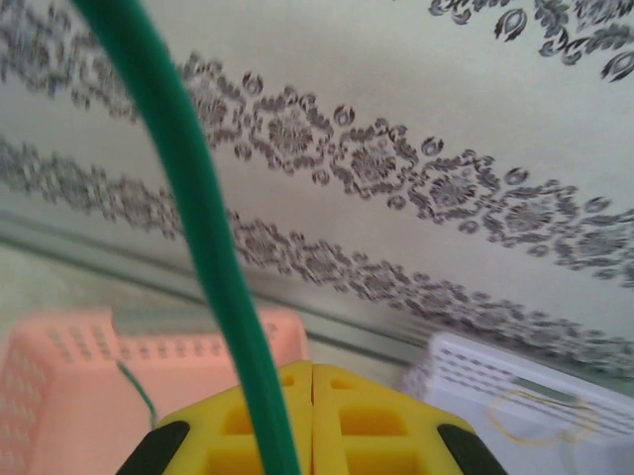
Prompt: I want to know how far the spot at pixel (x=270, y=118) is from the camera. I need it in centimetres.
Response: About 25.6cm

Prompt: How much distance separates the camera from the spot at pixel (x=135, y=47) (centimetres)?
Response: About 3.8cm

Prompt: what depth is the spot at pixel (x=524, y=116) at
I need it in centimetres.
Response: About 22.1cm

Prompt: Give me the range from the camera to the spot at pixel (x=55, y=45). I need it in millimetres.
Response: About 245mm

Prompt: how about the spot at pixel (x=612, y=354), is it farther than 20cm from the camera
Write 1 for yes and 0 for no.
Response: 1

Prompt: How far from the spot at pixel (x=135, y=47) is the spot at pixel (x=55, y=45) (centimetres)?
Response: About 27.5cm

